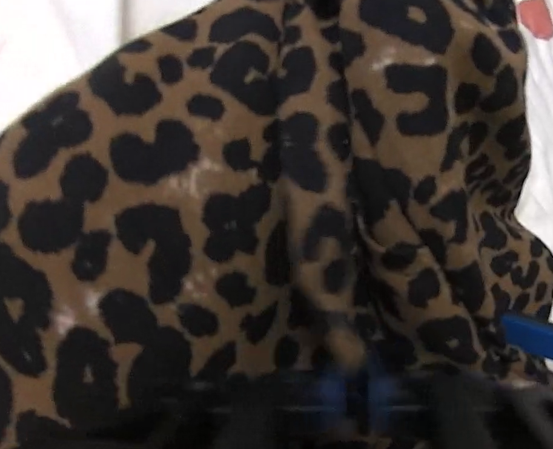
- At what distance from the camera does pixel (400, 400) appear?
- Close to 9.2 cm.
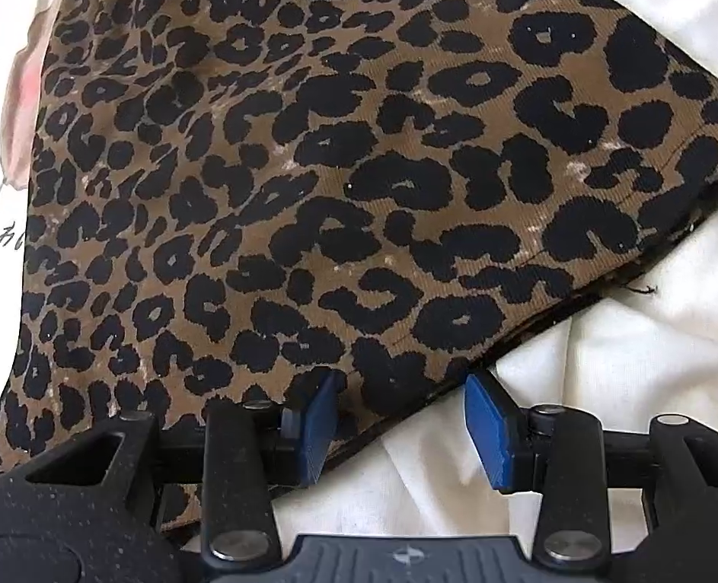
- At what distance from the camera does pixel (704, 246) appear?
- Close to 14.7 cm.
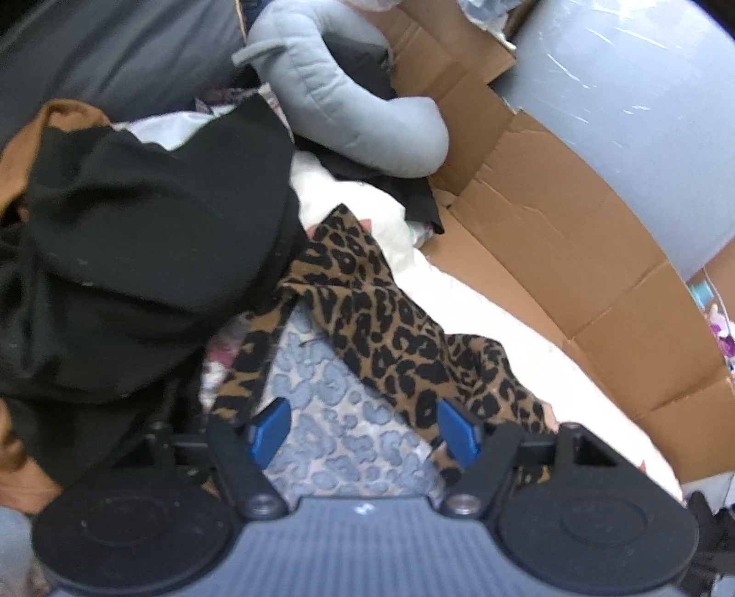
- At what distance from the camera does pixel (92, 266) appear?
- Close to 12.0 cm.
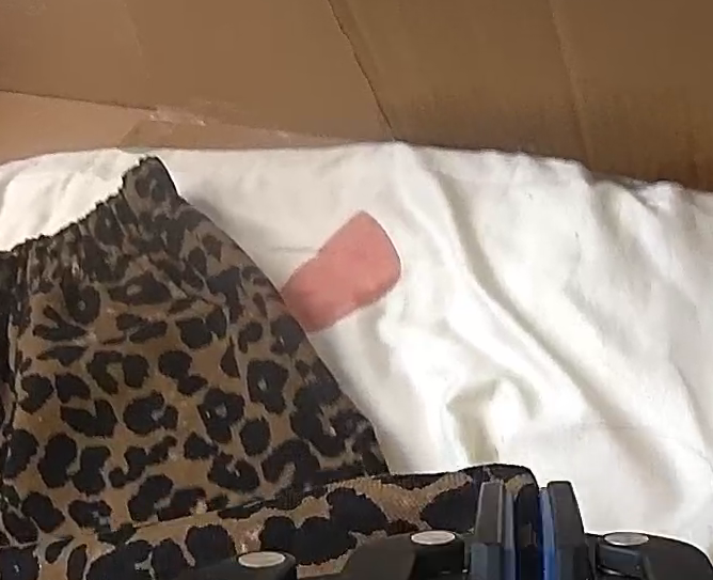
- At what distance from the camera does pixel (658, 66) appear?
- Close to 30.1 cm.
